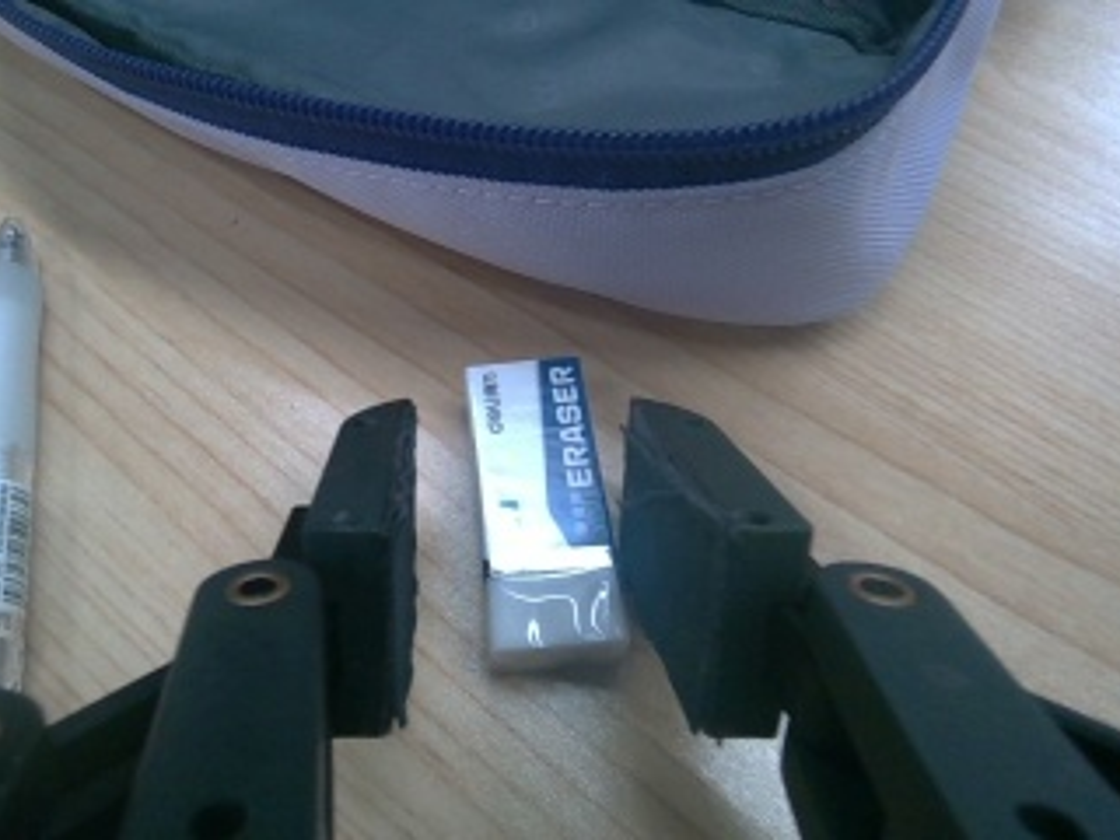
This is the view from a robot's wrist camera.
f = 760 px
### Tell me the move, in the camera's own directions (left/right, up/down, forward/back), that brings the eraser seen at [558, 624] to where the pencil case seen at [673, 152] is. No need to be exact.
1 cm right, 6 cm up, 0 cm back.

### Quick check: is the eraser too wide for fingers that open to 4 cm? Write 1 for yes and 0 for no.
0

